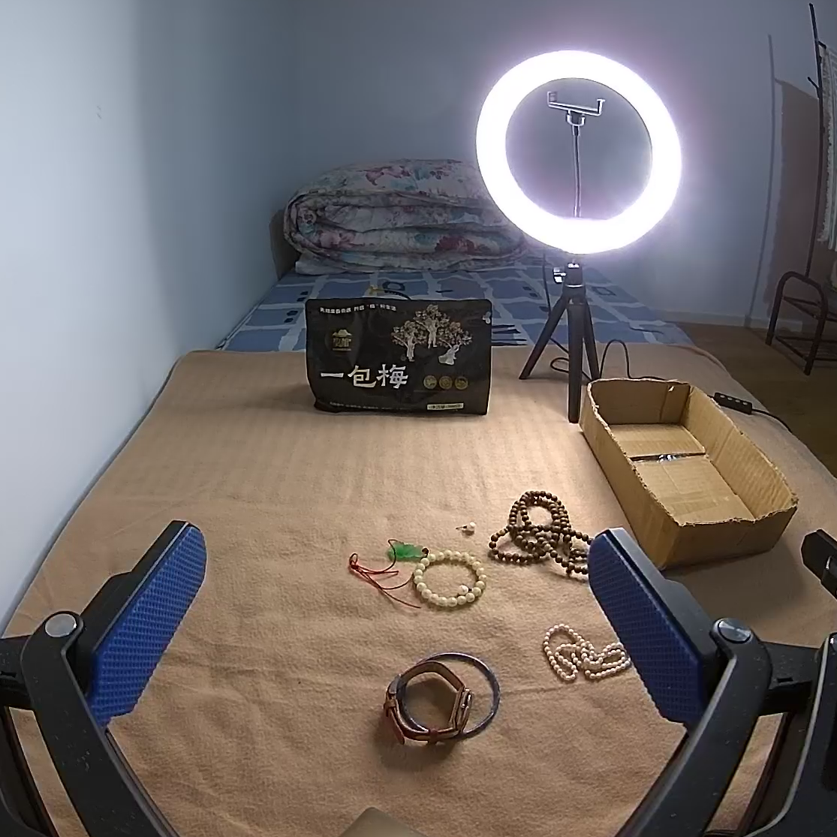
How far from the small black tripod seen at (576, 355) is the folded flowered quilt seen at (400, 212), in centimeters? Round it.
84 centimeters
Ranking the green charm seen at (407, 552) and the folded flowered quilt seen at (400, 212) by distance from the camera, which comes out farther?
the folded flowered quilt
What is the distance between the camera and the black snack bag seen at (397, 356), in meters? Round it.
0.58 meters
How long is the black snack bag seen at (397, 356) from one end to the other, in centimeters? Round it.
24 centimeters
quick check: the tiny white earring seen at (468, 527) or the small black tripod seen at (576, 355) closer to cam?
the tiny white earring
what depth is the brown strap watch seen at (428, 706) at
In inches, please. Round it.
11 inches
